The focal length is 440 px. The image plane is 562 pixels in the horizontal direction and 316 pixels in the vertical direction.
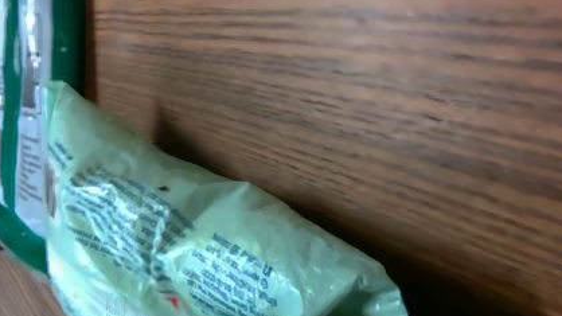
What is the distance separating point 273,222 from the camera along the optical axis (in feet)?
0.284

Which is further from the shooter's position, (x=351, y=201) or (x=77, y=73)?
(x=77, y=73)

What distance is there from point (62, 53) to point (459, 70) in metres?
0.151

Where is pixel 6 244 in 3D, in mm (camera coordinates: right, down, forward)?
(-145, 45, 216)

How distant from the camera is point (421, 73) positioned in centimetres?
8.2

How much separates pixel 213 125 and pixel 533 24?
8.0cm

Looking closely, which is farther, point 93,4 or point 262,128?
point 93,4

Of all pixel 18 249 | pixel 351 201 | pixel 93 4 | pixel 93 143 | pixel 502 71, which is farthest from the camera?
pixel 18 249

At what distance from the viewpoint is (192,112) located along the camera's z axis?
0.428ft

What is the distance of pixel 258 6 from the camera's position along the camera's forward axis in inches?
4.31

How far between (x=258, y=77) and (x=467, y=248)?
0.062 meters

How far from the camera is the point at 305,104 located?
0.101 metres

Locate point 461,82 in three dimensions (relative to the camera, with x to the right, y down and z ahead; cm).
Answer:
(3.1, -1.3, 7.7)

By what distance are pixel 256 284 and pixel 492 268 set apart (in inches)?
1.60

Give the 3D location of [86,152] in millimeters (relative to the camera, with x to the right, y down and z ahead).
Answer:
(-52, -1, 114)

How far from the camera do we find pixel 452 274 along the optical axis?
79mm

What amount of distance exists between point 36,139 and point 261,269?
0.157 m

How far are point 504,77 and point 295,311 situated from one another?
0.051 meters

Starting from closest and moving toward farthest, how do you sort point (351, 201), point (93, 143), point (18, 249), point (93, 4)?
point (351, 201) < point (93, 143) < point (93, 4) < point (18, 249)

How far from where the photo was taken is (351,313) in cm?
7.5

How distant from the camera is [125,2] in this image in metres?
0.154

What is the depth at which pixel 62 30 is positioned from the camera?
0.555 ft

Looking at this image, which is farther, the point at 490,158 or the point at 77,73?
the point at 77,73
